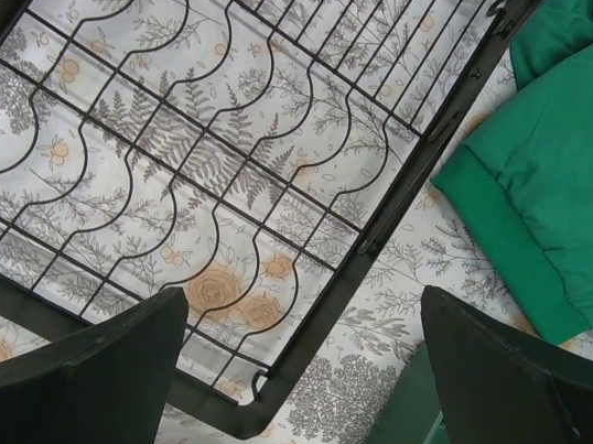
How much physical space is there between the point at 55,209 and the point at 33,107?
0.237 ft

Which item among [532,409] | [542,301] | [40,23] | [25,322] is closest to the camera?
[532,409]

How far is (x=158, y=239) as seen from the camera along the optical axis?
331 millimetres

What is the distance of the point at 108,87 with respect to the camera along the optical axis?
12.73 inches

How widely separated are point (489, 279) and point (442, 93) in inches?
6.59

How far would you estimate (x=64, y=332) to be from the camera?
28.0 centimetres

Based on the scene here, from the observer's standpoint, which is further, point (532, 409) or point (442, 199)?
point (442, 199)

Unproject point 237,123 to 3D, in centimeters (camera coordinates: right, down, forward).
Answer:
(-4.5, -7.5, 33.9)

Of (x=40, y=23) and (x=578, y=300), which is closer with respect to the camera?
(x=40, y=23)

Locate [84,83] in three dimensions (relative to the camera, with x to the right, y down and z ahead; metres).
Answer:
(-0.154, -0.101, 0.320)

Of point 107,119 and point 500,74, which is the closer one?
point 107,119

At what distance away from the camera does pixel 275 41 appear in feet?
1.122

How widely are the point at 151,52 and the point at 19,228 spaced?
156 mm

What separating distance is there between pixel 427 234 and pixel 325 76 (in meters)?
0.155

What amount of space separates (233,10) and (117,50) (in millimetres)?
91

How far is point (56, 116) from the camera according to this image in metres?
0.317

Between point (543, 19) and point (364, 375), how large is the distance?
32.9 centimetres

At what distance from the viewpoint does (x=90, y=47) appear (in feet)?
1.051

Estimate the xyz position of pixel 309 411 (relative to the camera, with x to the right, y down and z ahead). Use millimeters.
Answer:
(11, 159, 355)

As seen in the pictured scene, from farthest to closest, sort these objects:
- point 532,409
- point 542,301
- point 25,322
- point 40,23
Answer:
point 542,301, point 40,23, point 25,322, point 532,409

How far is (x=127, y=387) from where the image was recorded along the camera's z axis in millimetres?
101

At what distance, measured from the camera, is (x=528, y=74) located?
1.212 ft

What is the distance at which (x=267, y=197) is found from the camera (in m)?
0.344
